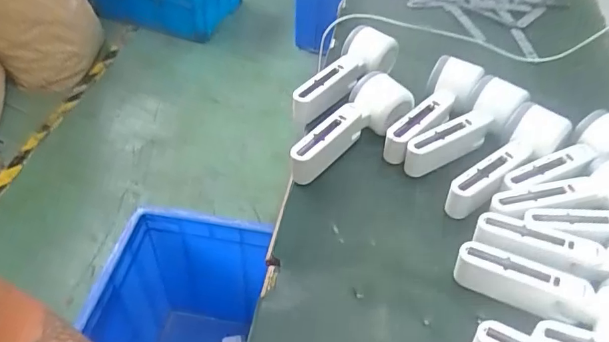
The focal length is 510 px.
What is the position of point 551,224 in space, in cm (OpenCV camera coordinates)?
(22.2, 4.8, 45.4)

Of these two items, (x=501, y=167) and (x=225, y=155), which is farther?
(x=225, y=155)

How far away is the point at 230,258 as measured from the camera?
103.4 cm

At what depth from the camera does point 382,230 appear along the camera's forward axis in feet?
1.604

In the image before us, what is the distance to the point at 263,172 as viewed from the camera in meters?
1.545

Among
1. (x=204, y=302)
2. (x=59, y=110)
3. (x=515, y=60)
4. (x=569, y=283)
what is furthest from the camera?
(x=59, y=110)

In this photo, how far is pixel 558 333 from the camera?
0.375m

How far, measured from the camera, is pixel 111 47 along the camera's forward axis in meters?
1.952

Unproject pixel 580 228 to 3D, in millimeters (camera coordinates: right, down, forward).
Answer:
(245, 51, 449)

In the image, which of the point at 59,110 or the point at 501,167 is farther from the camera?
the point at 59,110

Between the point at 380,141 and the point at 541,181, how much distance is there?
0.168 m

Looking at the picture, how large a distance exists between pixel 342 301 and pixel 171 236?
65.9 cm

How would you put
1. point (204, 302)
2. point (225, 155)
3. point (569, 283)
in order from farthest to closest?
point (225, 155) → point (204, 302) → point (569, 283)

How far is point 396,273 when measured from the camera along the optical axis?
1.486 ft

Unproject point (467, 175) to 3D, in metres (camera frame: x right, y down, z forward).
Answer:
(0.161, 0.004, 0.499)

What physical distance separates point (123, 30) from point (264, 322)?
2046 millimetres

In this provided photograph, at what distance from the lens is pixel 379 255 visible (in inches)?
18.43

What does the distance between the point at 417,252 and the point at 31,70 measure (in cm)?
172.0

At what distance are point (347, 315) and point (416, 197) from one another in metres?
0.156

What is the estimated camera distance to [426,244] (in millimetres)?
480

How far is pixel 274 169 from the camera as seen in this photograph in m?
1.539

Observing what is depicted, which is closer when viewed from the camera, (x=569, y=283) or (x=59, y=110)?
(x=569, y=283)

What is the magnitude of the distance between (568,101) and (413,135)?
31.5cm
